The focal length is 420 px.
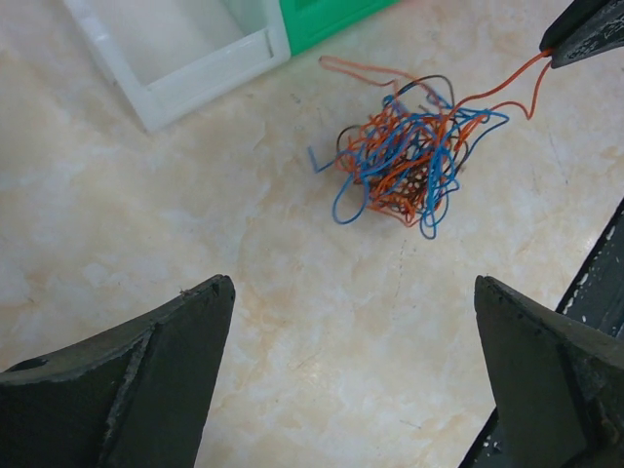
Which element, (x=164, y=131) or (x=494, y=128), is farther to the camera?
(x=494, y=128)

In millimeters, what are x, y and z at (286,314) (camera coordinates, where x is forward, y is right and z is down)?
(330, -19, 62)

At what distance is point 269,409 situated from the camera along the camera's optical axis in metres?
0.319

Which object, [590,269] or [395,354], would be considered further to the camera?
[590,269]

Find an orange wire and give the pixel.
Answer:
(504, 85)

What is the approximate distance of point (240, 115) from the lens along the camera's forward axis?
34.1 cm

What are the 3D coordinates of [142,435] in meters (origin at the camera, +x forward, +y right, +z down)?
(0.091, -0.035, 0.042)

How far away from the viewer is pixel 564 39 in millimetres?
159

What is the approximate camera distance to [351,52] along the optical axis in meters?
0.370

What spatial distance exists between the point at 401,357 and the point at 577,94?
13.37 inches

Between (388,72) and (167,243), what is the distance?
0.239 meters

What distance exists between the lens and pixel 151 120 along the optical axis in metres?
0.292

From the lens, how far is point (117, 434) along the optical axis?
8.2 centimetres

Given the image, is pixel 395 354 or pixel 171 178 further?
pixel 395 354

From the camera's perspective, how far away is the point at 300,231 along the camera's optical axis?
34.0 cm

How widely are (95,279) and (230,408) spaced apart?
0.432 feet

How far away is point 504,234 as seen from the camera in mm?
383

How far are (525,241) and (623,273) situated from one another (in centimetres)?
12.6
